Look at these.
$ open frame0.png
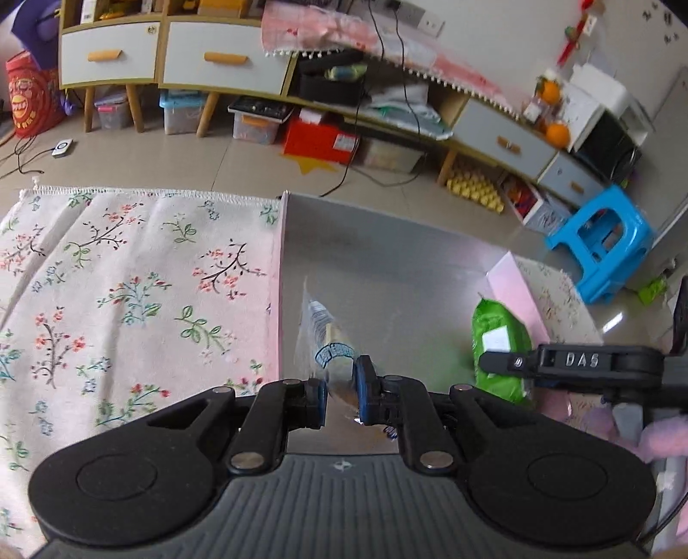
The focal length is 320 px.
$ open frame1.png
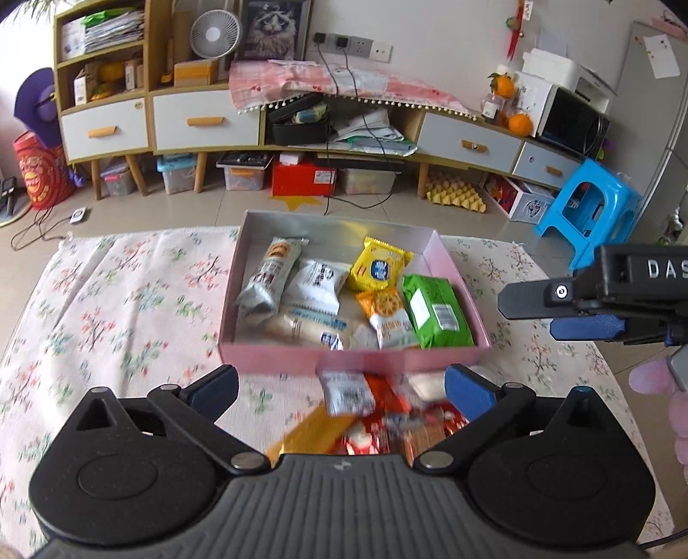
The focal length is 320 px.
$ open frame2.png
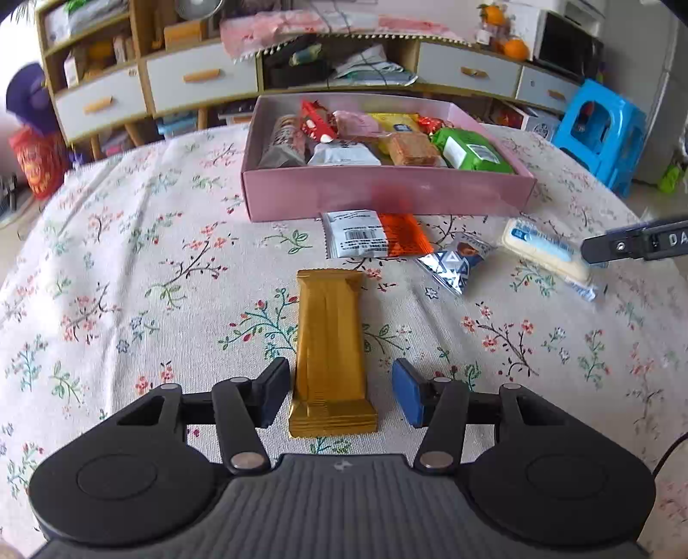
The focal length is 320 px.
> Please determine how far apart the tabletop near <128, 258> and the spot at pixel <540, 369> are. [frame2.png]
30.2 cm
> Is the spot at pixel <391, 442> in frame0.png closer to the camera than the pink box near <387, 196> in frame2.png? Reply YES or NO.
YES
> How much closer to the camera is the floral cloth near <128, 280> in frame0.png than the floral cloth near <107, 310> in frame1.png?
8.5 cm
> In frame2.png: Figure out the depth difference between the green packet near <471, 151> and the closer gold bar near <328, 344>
10.0 cm
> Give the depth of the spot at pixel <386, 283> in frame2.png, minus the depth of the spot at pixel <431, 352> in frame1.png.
-6.9 cm
